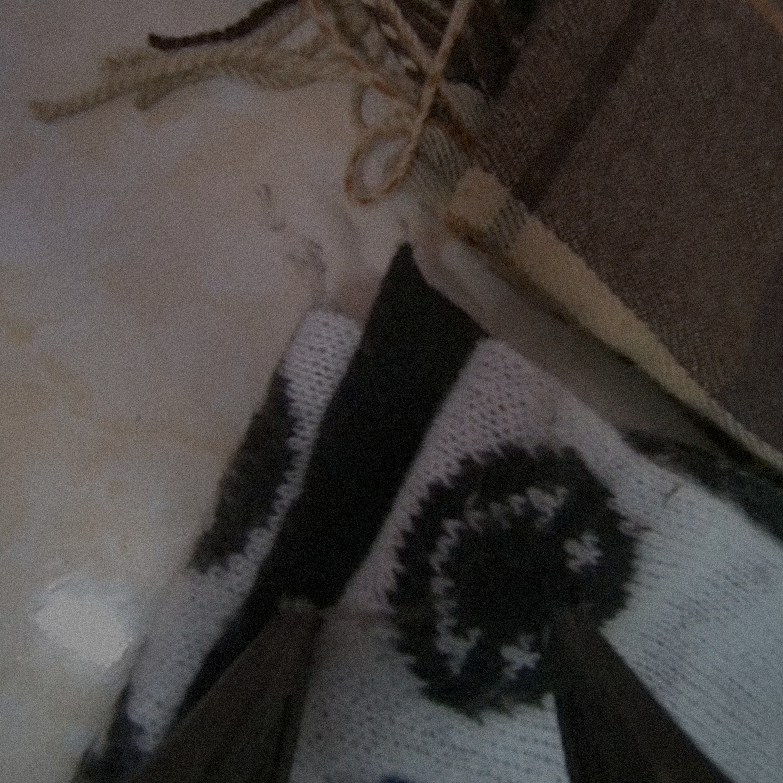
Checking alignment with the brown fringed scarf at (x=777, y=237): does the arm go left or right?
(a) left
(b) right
b

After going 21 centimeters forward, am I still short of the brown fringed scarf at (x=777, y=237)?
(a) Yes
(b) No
b

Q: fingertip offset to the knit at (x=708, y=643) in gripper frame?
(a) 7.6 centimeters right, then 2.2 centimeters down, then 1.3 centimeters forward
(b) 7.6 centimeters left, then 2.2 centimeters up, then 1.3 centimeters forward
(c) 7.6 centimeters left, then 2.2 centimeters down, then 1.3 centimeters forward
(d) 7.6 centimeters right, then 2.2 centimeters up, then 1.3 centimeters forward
a

